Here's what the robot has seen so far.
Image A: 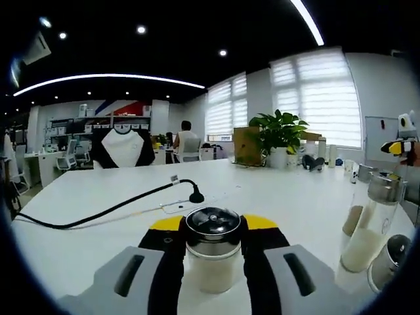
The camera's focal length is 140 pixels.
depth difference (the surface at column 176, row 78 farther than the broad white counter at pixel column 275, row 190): 3164 mm
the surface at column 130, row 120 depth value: 3928 mm
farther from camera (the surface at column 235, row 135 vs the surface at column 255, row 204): The surface at column 235, row 135
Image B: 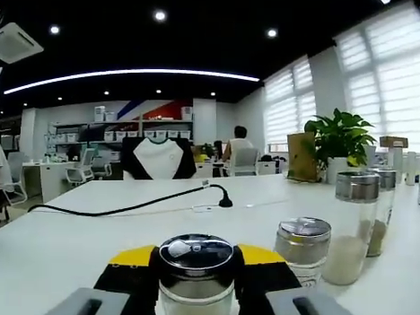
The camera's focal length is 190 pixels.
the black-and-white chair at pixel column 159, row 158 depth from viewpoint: 1125 mm
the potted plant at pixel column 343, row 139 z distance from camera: 710 mm
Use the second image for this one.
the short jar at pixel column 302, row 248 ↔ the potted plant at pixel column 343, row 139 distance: 831 mm
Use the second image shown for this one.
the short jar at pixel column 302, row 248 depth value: 107 mm
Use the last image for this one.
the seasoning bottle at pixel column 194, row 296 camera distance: 82 mm
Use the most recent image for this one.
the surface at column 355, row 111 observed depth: 1933 mm
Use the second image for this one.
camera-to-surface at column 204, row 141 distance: 5173 mm
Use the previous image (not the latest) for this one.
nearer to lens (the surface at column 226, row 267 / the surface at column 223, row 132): The surface at column 226, row 267
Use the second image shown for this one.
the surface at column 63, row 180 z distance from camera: 2464 mm
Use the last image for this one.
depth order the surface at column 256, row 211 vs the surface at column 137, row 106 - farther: The surface at column 137, row 106
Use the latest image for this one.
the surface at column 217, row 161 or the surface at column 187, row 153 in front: The surface at column 187, row 153
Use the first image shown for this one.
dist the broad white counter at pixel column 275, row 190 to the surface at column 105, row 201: 498 mm
